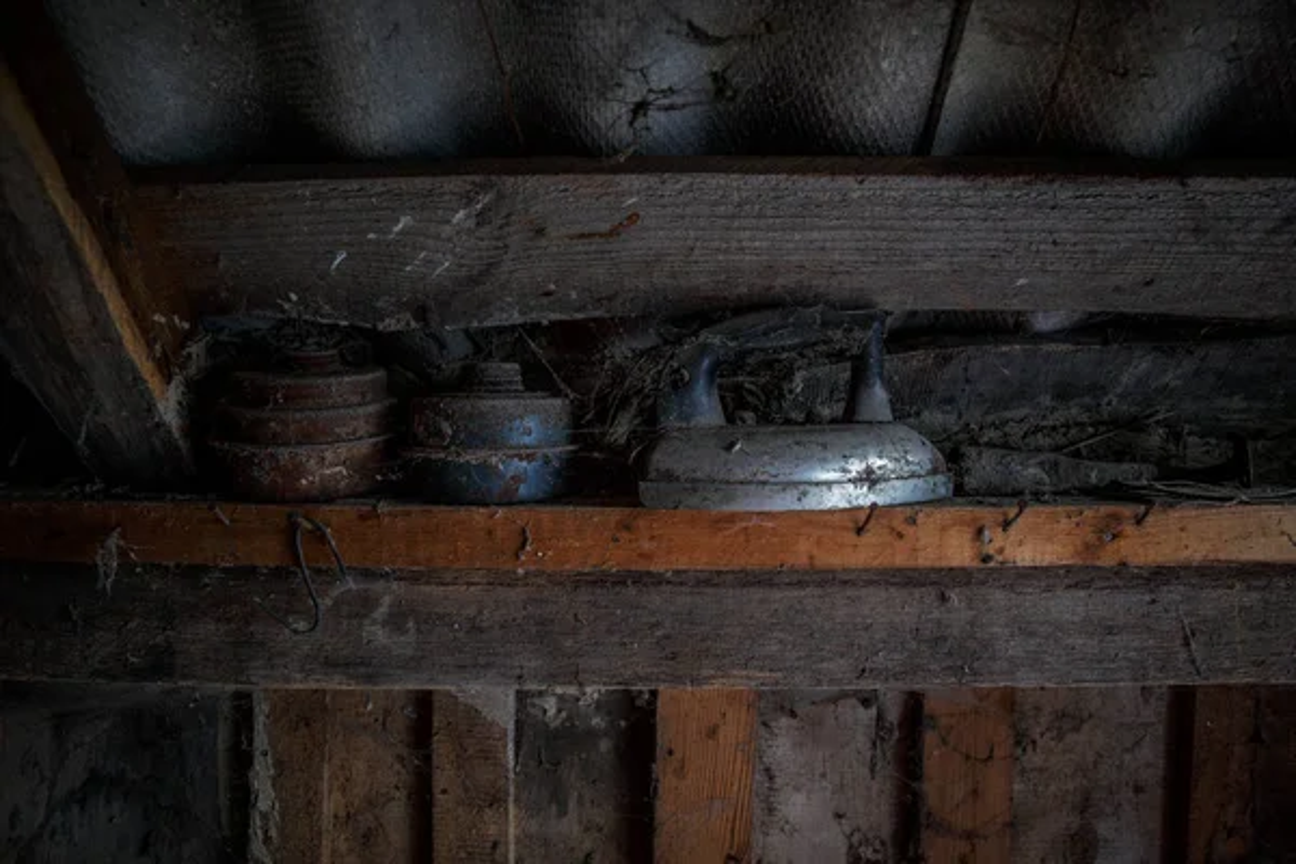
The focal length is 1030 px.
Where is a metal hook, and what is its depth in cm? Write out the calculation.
Position in the image: (307, 571)
Opposite edges: (299, 633), (314, 519)
Apparent size = √((314 - 299)² + (633 - 519)²) = 115 px
Actual size ≈ 7.6 cm
Depth = focal length · actual size / apparent size = 1030 · 7.6 / 115 = 68.1 cm
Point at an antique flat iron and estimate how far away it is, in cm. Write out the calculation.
Position in the image: (785, 450)
Opposite edges: (659, 422), (940, 454)
Apparent size = √((940 - 659)² + (454 - 422)²) = 283 px
Actual size ≈ 18.5 cm
Depth = focal length · actual size / apparent size = 1030 · 18.5 / 283 = 67.3 cm
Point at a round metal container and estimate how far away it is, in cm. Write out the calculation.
Position in the image: (301, 469)
Opposite edges: (225, 471), (383, 467)
Apparent size = √((383 - 225)² + (471 - 467)²) = 158 px
Actual size ≈ 10.7 cm
Depth = focal length · actual size / apparent size = 1030 · 10.7 / 158 = 69.8 cm
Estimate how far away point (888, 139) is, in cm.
70.3
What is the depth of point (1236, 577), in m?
0.74
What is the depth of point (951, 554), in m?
0.68
